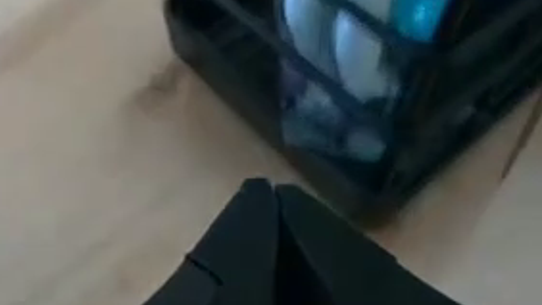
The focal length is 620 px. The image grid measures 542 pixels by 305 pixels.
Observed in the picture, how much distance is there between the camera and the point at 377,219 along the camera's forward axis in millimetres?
176

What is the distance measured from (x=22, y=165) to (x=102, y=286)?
0.142ft

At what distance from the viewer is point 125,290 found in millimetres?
158

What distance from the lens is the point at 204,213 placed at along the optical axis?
0.172m

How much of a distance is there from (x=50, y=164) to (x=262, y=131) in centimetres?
6.2

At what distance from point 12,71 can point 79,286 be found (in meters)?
0.074

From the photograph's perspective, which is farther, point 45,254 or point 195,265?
point 45,254

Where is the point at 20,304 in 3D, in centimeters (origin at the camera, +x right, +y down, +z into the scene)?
(-6.2, 3.7, 15.2)

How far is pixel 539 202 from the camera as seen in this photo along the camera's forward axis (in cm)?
19.3

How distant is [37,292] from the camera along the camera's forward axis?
15.4 cm

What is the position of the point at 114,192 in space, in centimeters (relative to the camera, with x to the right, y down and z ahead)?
(-4.4, 1.1, 17.2)

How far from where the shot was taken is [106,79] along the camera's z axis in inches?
7.55

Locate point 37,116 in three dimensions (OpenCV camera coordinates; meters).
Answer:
(-0.070, -0.011, 0.181)

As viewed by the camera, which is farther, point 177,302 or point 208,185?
point 208,185

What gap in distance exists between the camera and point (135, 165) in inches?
6.98

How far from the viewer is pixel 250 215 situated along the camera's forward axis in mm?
92

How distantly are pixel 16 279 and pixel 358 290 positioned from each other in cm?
11.3

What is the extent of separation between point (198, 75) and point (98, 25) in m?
0.040

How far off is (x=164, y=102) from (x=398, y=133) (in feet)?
0.244

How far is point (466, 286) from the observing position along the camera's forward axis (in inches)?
6.89

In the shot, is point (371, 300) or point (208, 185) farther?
point (208, 185)
